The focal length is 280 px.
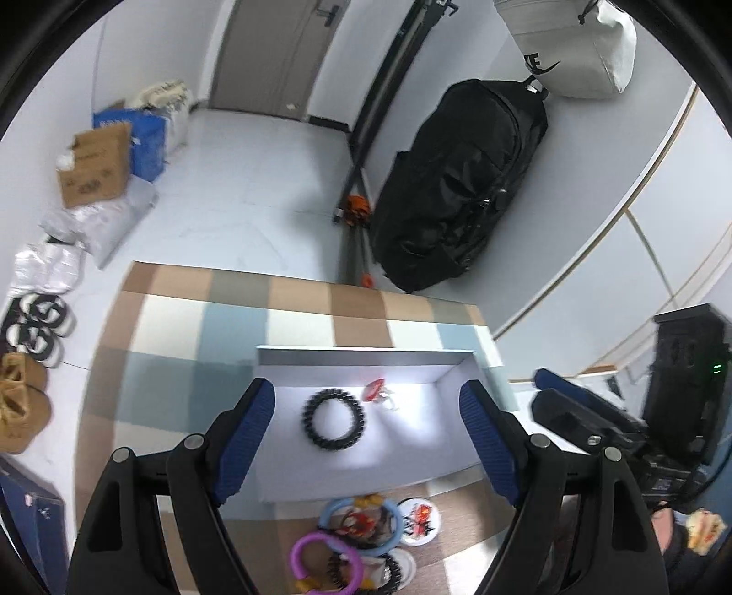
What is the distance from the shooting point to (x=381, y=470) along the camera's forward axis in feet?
0.654

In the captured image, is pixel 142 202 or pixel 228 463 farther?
pixel 142 202

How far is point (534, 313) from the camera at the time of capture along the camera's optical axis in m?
0.441

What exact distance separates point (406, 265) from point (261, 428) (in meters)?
0.473

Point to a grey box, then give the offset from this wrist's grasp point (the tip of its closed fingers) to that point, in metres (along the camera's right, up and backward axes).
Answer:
(275,357), offset (-0.060, 0.004, -0.050)

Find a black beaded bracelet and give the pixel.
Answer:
[334, 424]

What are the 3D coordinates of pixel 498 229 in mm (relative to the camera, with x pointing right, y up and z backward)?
(253, 158, -476)

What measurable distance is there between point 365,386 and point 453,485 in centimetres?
12.4

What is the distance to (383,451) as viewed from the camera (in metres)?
0.211

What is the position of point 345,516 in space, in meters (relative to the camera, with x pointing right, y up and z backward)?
(-0.015, -0.150, -0.168)

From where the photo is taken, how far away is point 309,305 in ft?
0.923

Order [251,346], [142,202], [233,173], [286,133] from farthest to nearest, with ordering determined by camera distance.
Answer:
[286,133] > [233,173] > [142,202] > [251,346]

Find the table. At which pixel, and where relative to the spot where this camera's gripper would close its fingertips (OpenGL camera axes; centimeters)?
(183,330), offset (-15.9, 1.9, -7.9)

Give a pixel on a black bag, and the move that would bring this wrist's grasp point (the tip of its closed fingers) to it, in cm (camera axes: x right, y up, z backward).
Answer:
[458,197], offset (14.8, 21.7, -27.5)

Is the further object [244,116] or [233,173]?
[244,116]

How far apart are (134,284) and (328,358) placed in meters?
0.212

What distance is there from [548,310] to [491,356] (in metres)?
0.218

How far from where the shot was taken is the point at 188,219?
0.839 metres

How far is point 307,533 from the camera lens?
152 millimetres

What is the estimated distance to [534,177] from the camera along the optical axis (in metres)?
0.386

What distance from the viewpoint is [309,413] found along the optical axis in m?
0.208
